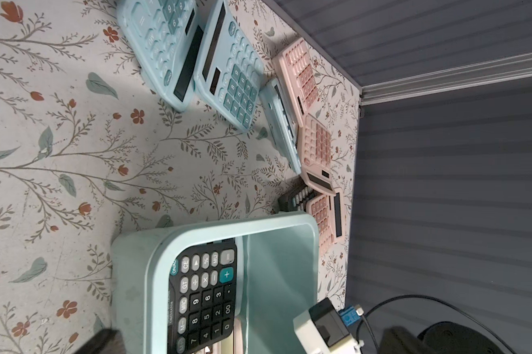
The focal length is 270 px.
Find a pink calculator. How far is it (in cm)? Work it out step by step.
Pixel: (293, 67)
Edge pixels: (287, 47), (310, 108)
Apparent span = √((310 - 287)² + (108 - 47)²) = 65 px
Physical span ≈ 11.3 cm
Distance = focal length · physical span / apparent span = 270 · 11.3 / 65 = 46.9 cm
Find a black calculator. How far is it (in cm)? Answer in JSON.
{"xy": [201, 281], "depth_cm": 31.9}
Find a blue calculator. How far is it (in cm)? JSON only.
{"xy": [158, 21], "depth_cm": 26.0}
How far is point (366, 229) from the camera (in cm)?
78.2
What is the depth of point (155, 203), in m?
0.330
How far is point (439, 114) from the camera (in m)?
0.692
